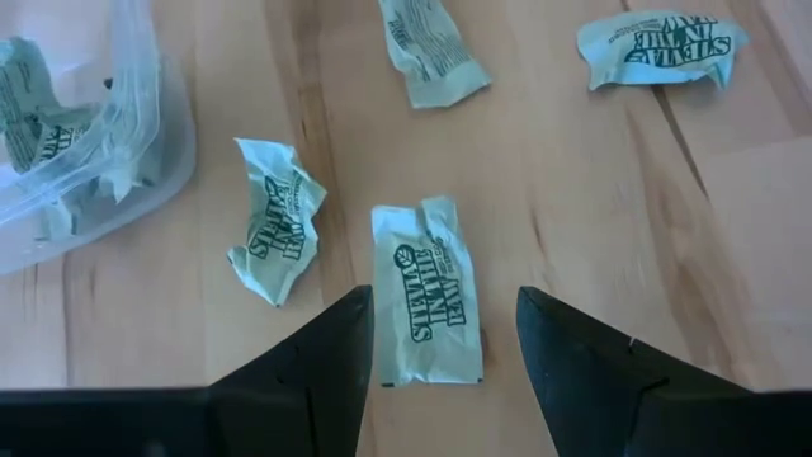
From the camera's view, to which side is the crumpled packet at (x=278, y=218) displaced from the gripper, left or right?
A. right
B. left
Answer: B
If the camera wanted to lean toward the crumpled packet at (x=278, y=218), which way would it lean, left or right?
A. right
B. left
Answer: B
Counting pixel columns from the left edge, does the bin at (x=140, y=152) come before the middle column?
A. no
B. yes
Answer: B
